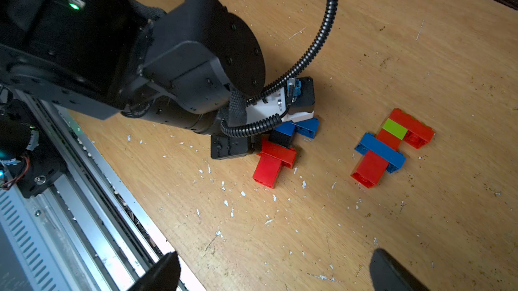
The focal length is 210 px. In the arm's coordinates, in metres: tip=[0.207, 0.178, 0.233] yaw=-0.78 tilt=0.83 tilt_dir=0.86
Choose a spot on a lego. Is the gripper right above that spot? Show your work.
Lego: at (420, 135)
Going straight down, the gripper lands at: (281, 239)
Error right in the image ≈ 0.202 m
Error up in the image ≈ 0.134 m
Image right, in the arm's axes = (cos(yaw), sin(yaw)) = (cos(-0.78), sin(-0.78)) = (0.711, -0.703)
Image up, in the arm's axes = (-sin(yaw), cos(yaw)) = (0.703, 0.711)
Move = error right × image right + error up × image up = 0.202 × (0.711, -0.703) + 0.134 × (0.703, 0.711) = (0.238, -0.047) m
New position = tip + move = (0.207, 0.178) + (0.238, -0.047) = (0.445, 0.131) m
Length of the move = √(0.238² + (-0.047)²) = 0.243 m
Lined up (within 0.02 m)? 0.243 ≥ 0.02, so no
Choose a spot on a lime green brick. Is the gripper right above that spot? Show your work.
Lime green brick: at (392, 127)
Going straight down, the gripper lands at: (281, 239)
Error right in the image ≈ 0.166 m
Error up in the image ≈ 0.147 m
Image right, in the arm's axes = (cos(yaw), sin(yaw)) = (cos(-0.78), sin(-0.78)) = (0.711, -0.703)
Image up, in the arm's axes = (-sin(yaw), cos(yaw)) = (0.703, 0.711)
Move = error right × image right + error up × image up = 0.166 × (0.711, -0.703) + 0.147 × (0.703, 0.711) = (0.221, -0.012) m
New position = tip + move = (0.207, 0.178) + (0.221, -0.012) = (0.428, 0.166) m
Length of the move = √(0.221² + (-0.012)²) = 0.221 m
Lined up (within 0.02 m)? 0.221 ≥ 0.02, so no
